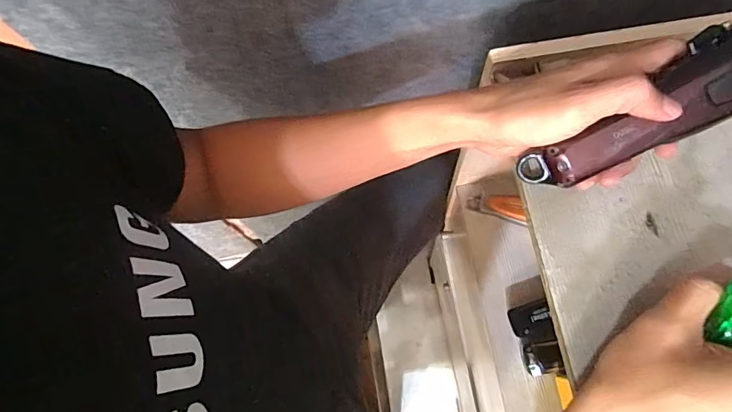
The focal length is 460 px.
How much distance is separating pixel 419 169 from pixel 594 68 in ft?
1.448

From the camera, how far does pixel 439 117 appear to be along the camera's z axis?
1.063 ft

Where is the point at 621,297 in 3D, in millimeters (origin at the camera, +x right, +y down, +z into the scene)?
(175, 62, 309)

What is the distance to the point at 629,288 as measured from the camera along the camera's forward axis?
31.0cm

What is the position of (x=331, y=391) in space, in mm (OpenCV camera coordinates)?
(-42, 228, 569)

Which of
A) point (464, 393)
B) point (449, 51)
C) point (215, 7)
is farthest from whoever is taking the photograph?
point (464, 393)

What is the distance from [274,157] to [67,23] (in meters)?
0.221

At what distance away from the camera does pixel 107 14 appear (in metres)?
0.402

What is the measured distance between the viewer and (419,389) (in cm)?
112.7

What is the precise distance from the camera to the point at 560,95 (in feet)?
0.900

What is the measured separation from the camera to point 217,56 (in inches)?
18.58

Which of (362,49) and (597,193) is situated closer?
(597,193)

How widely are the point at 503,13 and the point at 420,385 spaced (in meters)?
0.922

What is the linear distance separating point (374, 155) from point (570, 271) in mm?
167

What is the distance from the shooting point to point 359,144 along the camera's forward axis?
358mm

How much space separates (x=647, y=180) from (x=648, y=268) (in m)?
0.066

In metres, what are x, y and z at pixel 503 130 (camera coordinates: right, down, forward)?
(0.091, -0.050, 0.298)

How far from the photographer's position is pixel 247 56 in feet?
1.569

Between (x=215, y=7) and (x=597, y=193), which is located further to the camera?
(x=215, y=7)

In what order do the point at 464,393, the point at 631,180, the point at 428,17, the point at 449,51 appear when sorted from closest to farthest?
the point at 631,180
the point at 428,17
the point at 449,51
the point at 464,393

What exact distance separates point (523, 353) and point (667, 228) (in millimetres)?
279

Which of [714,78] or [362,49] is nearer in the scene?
[714,78]

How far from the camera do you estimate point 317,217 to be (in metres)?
0.690
